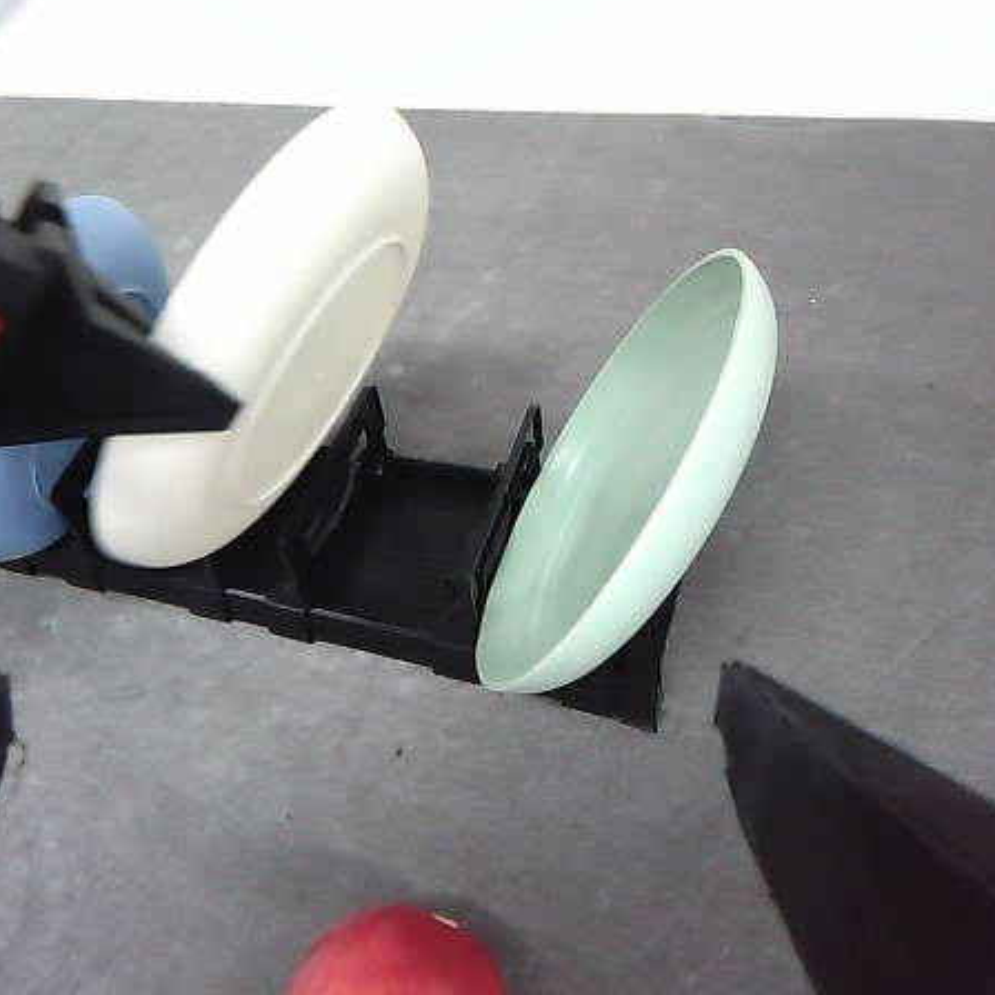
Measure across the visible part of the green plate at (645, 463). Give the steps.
Physical span ≈ 17.1 cm
Edge pixels: (520, 690), (754, 269)
Apparent span = √((754 − 520)² + (690 − 269)²) = 482 px
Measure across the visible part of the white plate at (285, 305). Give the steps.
Physical span ≈ 19.5 cm
Edge pixels: (142, 564), (390, 110)
Apparent span = √((390 − 142)² + (564 − 110)²) = 517 px
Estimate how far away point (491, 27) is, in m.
0.750
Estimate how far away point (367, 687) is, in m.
0.477
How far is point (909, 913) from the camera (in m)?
0.081
